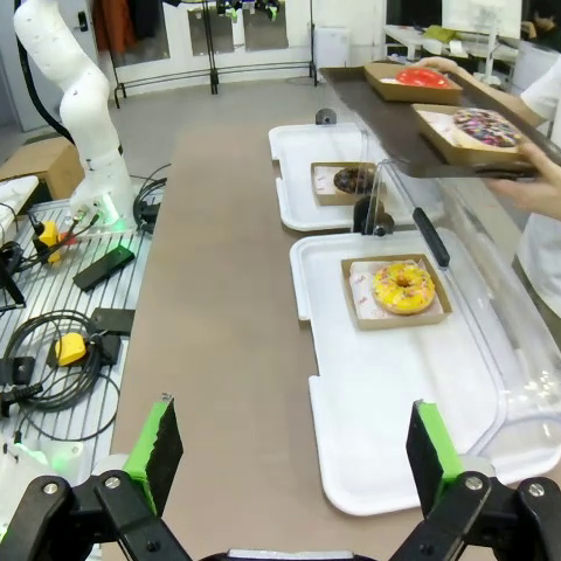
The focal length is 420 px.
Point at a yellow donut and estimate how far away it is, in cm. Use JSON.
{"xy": [403, 285], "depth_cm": 61.6}
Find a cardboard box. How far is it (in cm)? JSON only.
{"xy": [329, 193], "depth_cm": 81.2}
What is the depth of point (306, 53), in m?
3.907
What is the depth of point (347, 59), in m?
3.751
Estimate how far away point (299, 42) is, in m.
3.832
